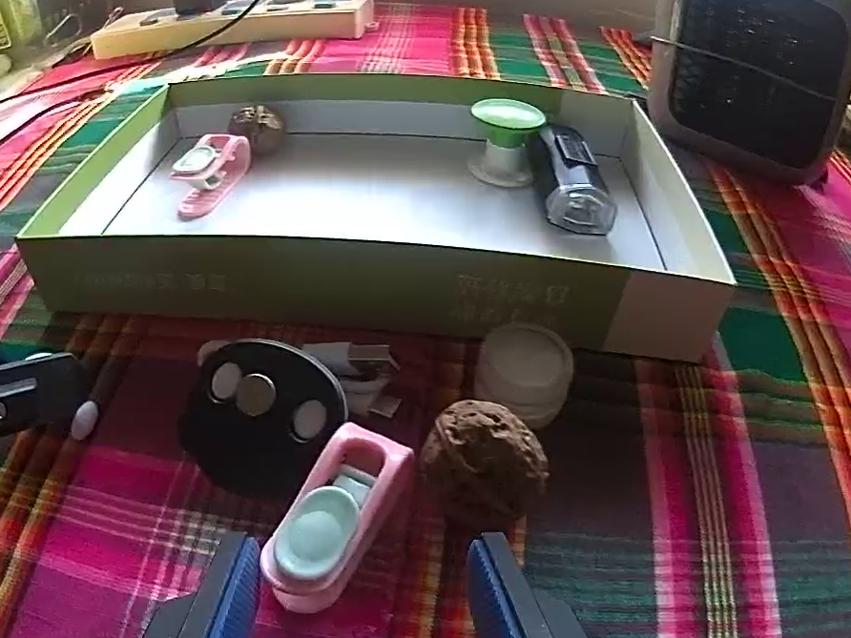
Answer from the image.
Q1. If you had to point to where the black disc isn't, would you point right or left of centre?
A1. right

Q2. If we want the white round jar and the black disc less likely to touch, which way should the black disc be nudged sideways in the picture, left or right?
A2. left

